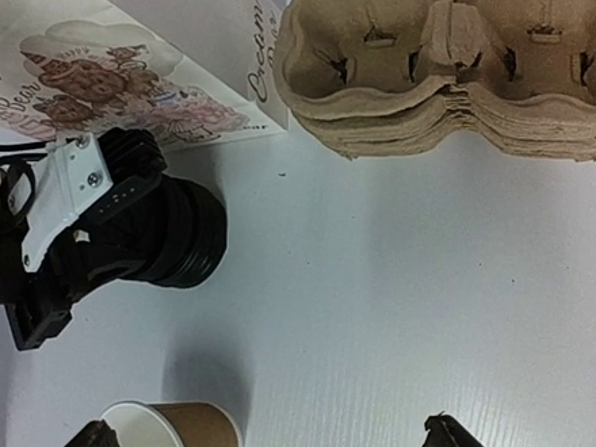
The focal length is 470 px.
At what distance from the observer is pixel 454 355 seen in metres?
0.290

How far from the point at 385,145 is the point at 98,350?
1.103 ft

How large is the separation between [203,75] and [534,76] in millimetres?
203

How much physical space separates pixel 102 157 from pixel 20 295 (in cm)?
9.9

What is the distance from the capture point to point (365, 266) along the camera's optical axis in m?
0.328

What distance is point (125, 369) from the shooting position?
40.1 centimetres

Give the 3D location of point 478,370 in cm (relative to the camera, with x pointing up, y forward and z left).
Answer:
(-9.6, 28.1, -11.9)

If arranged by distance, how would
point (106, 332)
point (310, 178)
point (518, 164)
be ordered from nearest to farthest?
point (518, 164) < point (310, 178) < point (106, 332)

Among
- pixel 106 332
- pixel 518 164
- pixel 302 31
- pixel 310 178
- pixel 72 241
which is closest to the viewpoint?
pixel 72 241

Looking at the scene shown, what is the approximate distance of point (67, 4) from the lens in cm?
19.6

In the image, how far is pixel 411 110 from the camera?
241mm

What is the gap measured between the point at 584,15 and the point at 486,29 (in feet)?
0.221

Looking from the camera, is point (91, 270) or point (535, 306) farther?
point (535, 306)

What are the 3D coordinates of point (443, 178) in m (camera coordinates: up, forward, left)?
(0.031, 0.315, -0.102)

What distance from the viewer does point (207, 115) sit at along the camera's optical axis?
0.339 m

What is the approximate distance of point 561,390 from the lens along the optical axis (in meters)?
0.255

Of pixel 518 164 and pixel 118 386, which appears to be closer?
pixel 518 164

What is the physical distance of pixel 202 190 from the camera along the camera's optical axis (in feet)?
1.229

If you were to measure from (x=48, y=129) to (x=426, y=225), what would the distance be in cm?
31.5

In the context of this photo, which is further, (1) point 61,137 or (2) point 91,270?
(1) point 61,137

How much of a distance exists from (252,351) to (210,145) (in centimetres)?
18.2

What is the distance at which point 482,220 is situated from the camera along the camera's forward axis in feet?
0.978

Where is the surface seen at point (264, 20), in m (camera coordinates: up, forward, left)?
(0.163, 0.349, 0.026)
